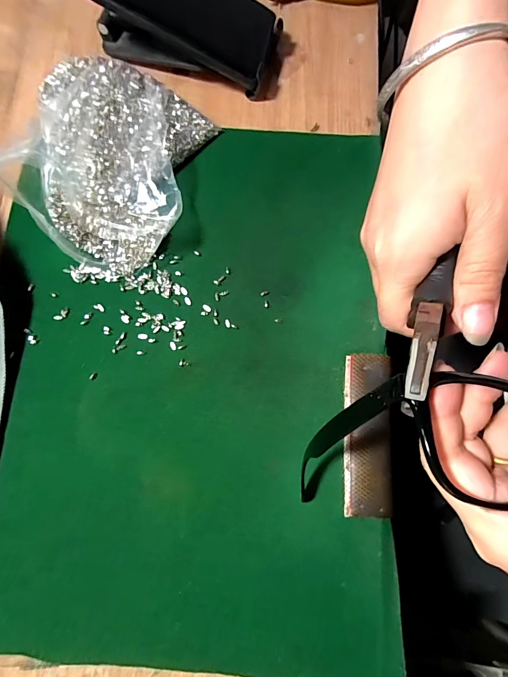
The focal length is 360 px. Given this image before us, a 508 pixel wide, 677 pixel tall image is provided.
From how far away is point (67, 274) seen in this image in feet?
0.992

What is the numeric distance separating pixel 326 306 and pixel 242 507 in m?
0.167

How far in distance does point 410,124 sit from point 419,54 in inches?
0.82

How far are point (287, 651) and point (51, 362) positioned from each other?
0.270 m

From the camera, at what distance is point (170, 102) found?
0.321m

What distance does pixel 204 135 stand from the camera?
32.8 cm

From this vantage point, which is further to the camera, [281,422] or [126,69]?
[126,69]

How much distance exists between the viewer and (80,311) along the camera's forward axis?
29.4 cm

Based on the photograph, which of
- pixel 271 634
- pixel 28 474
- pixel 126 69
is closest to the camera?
pixel 271 634

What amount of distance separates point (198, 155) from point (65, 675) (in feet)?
1.322

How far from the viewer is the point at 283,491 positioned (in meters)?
0.253

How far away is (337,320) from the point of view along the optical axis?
0.938 ft

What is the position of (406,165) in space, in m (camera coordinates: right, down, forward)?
(0.060, -0.067, 0.145)

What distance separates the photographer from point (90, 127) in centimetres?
30.6

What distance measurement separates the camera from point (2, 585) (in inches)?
9.44

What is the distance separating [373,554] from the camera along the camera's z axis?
237mm

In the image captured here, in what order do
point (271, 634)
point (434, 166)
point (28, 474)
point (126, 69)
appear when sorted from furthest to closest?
1. point (126, 69)
2. point (28, 474)
3. point (271, 634)
4. point (434, 166)

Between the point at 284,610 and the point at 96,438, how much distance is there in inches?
7.15

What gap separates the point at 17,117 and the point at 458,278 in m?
0.399

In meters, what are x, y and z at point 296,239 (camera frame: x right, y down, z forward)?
(0.036, -0.082, 0.311)

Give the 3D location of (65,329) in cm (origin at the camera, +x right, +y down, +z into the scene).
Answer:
(-14.9, -0.5, 29.1)

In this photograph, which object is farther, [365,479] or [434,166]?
[365,479]

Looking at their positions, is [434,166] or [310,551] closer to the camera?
[434,166]
